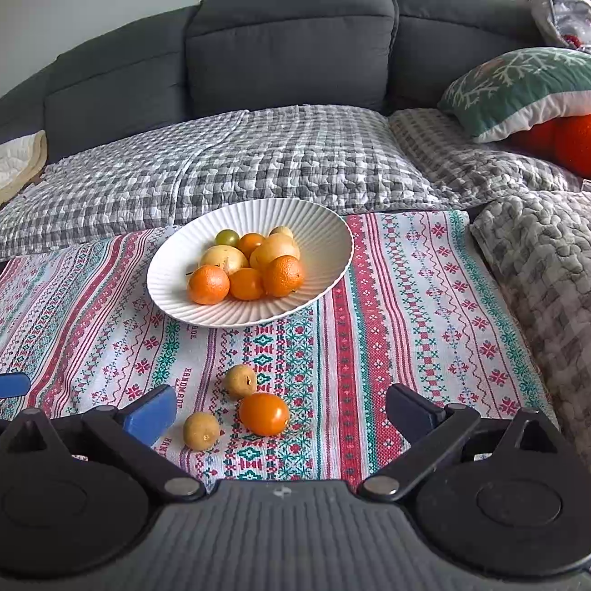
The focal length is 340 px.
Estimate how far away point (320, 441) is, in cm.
21.6
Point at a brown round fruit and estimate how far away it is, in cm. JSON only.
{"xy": [201, 429], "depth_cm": 21.7}
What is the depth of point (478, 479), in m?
0.05
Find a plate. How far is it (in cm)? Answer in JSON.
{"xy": [323, 237], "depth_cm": 34.8}
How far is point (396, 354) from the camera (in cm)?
25.9
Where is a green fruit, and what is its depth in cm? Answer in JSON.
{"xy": [227, 237], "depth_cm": 35.9}
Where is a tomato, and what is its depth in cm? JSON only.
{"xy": [262, 413], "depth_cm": 22.2}
